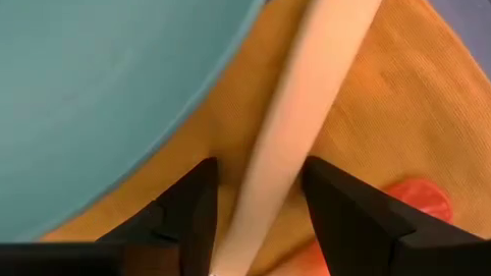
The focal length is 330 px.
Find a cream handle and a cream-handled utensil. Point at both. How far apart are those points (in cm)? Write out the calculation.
Cream handle: pixel (271, 199), depth ≈ 9.6 cm
Cream-handled utensil: pixel (317, 76), depth ≈ 8.9 cm
Gap in the image plane ≈ 3.7 cm
Depth gap = 9.6 − 8.9 = 0.7 cm
Total distance = √(gap in the image plane² + depth gap²) = √(3.7² + 0.7²) = 3.8 cm
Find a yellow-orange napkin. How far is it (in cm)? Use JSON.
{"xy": [408, 76], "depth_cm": 9.8}
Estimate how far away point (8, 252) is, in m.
0.036
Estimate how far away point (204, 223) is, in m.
0.080
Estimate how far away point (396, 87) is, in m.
0.098
